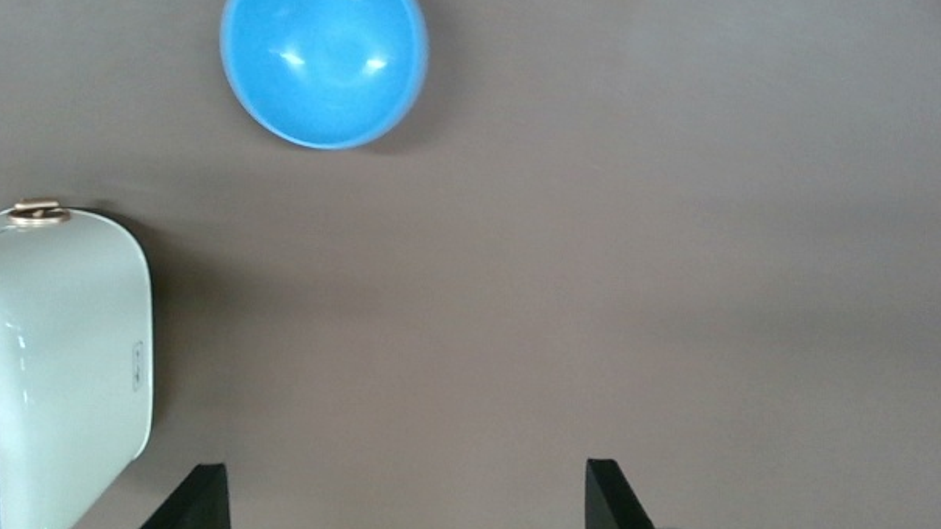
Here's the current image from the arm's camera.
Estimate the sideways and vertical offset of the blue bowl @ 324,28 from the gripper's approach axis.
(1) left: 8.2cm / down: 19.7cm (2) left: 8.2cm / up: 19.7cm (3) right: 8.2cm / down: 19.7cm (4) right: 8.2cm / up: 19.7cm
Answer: 2
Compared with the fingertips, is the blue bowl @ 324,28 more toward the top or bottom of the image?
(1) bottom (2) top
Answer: 2
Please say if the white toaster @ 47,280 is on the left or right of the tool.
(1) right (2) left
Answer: 2
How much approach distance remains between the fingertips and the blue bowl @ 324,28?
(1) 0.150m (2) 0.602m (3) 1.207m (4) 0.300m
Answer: 4
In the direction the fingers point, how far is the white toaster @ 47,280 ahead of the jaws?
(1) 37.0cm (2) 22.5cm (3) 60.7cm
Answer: 2
